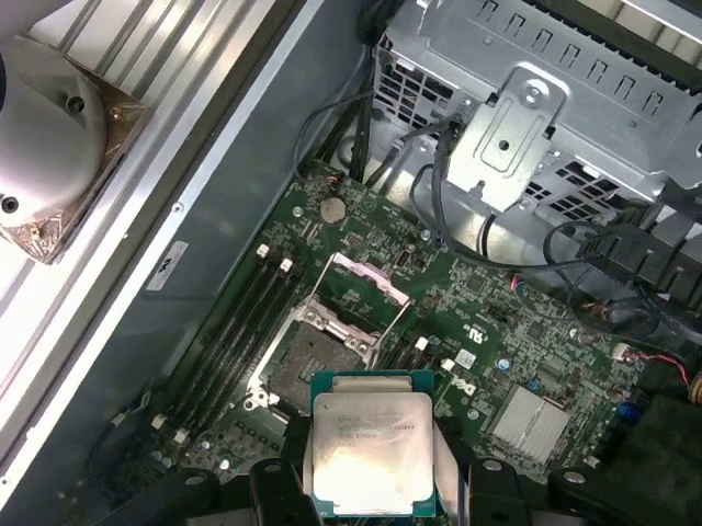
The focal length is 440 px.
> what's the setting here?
inside an open computer chassis
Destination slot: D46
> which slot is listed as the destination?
The destination is slot D46.
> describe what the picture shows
A black gripper holds a processor above a green motherboard in an open metal chassis, with the socket frame lifted and cables running along the right side.
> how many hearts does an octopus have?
An octopus has three hearts.
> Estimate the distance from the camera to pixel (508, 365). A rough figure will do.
322 mm
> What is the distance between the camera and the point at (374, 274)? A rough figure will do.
326 mm
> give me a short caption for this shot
Gripper holding a CPU over a motherboard
